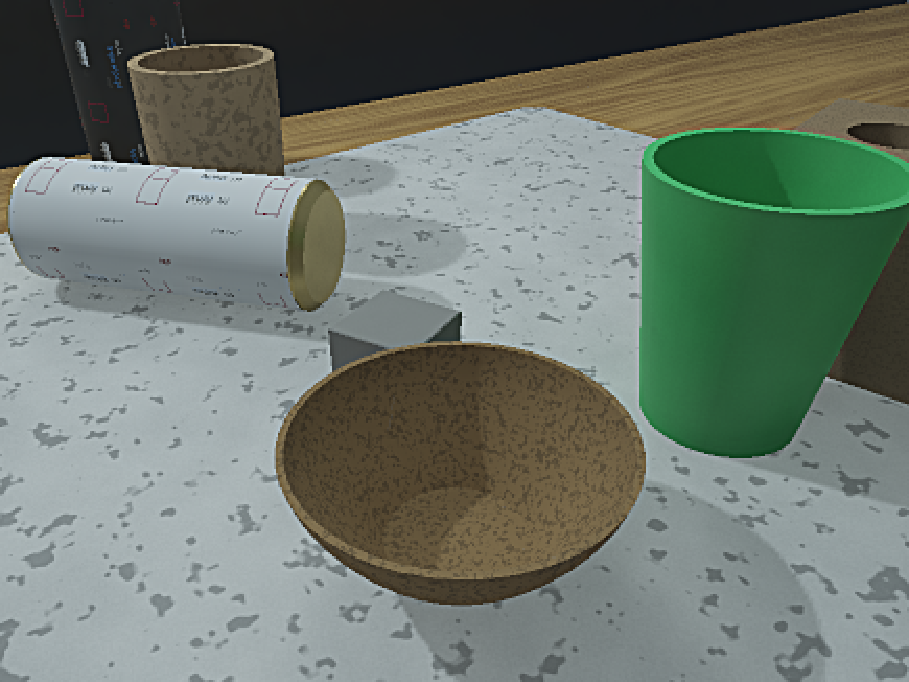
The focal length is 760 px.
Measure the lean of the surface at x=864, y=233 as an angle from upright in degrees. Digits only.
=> 7
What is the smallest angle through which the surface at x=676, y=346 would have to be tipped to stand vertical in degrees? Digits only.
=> 7
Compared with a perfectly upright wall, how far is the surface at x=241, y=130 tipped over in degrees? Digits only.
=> 1
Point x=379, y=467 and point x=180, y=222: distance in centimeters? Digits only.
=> 13.9
